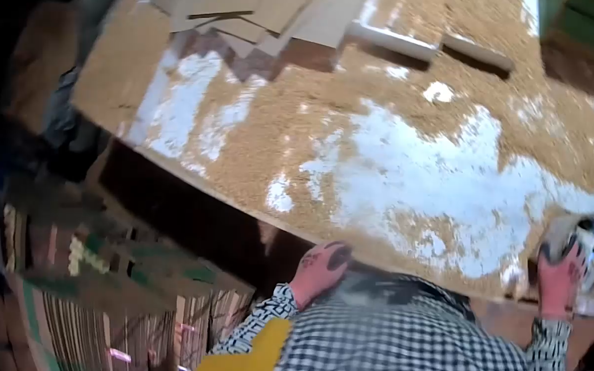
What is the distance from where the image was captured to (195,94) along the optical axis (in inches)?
31.74

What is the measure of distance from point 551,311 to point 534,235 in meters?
0.248

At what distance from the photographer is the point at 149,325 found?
2.474 ft

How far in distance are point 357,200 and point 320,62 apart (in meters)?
0.351

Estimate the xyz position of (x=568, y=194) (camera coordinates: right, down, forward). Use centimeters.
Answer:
(61.2, 4.2, 49.1)

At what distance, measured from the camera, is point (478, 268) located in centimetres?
55.2

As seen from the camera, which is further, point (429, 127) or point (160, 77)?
point (160, 77)

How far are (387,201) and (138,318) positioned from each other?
0.755m

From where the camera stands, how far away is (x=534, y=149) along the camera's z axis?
531 millimetres

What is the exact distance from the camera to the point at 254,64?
764 mm

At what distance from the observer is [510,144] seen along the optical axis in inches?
21.82

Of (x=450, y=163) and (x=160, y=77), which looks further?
(x=160, y=77)

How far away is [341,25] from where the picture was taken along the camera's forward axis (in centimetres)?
62.5

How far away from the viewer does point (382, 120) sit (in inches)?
25.63

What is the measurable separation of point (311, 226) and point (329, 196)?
7.6 centimetres

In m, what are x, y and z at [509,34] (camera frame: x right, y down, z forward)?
(0.480, -0.347, 0.511)

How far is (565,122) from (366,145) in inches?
20.01

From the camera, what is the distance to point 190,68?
827mm

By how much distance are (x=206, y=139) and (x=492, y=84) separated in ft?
2.402

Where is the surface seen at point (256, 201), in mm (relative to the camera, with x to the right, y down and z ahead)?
(-93, 38, 702)

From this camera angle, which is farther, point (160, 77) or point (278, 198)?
point (160, 77)
